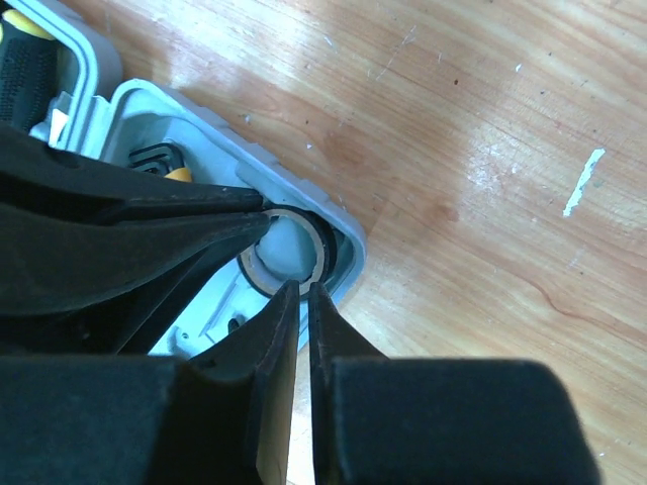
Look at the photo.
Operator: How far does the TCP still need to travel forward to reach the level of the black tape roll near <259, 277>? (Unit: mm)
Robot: 17
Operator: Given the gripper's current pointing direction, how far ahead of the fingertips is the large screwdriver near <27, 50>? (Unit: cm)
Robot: 8.1
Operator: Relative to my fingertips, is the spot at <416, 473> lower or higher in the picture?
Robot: lower
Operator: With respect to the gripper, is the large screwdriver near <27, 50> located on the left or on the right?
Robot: left
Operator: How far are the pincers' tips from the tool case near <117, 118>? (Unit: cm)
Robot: 10.6
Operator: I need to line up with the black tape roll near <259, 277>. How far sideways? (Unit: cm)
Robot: left: 2.0
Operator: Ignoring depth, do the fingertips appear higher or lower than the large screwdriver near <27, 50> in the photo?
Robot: lower
